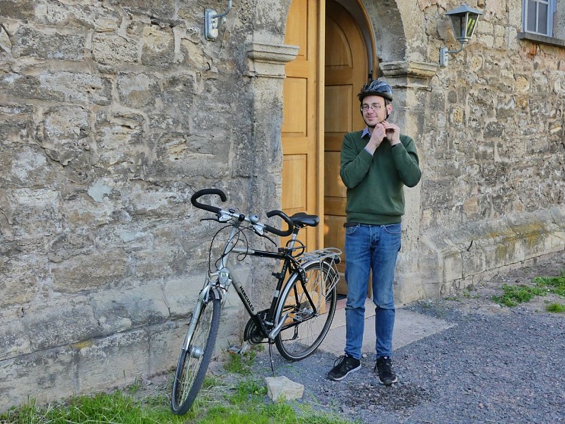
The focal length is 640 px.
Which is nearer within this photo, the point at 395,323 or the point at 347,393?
the point at 347,393

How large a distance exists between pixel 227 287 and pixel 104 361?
85cm

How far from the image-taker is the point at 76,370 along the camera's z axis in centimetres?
363

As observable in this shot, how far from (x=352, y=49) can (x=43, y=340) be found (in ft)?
12.6

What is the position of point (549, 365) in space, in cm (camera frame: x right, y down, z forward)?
(187, 108, 450)

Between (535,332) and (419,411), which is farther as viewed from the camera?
(535,332)

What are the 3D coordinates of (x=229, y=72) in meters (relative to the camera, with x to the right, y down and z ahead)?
(-0.36, -0.95, 4.41)

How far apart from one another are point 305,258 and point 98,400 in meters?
1.56

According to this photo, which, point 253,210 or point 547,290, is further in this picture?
point 547,290

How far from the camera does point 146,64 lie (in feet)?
13.1

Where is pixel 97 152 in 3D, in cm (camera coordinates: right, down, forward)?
(-108, -35, 378)

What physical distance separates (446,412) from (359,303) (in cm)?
83

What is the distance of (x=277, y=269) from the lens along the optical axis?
470cm

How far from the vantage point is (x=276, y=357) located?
4.47 m

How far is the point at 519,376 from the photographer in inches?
169

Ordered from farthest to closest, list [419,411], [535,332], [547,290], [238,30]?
1. [547,290]
2. [535,332]
3. [238,30]
4. [419,411]

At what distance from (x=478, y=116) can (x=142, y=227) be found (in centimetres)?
423

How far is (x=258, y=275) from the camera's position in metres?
4.63

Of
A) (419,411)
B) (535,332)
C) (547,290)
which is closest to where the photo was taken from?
(419,411)

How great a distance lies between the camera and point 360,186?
13.2 ft

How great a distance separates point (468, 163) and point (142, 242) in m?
3.99

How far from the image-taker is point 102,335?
377cm

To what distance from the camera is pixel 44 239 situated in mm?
3594
